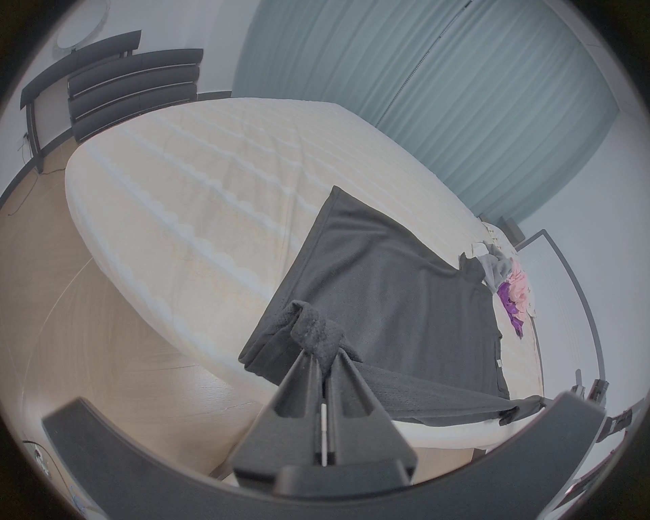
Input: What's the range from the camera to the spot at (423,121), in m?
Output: ~1.071 metres
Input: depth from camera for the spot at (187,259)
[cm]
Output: ~15.1 centimetres
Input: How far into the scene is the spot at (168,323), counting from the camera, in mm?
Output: ~127 millimetres
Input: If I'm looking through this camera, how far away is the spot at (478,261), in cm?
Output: ~45.7 centimetres
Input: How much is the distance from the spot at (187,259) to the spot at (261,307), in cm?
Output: ~9.1 centimetres
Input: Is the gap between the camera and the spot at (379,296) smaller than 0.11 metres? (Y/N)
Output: N
